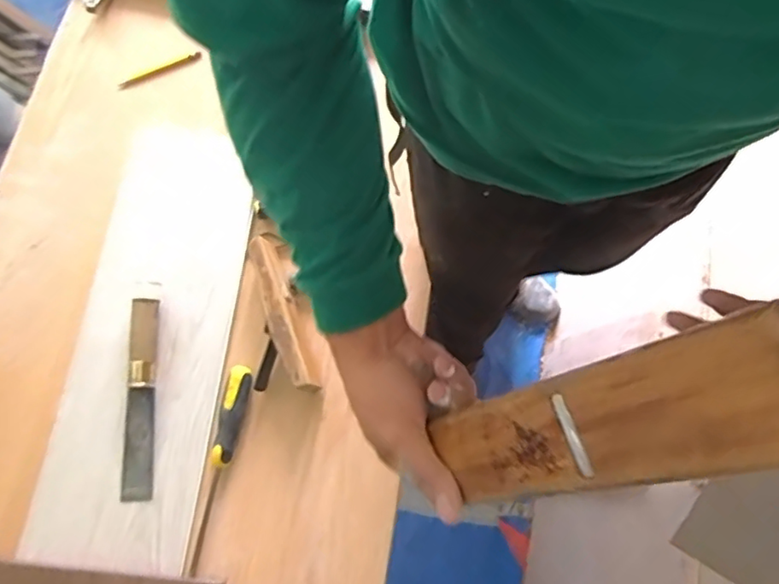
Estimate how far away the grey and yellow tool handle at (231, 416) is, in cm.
69.5
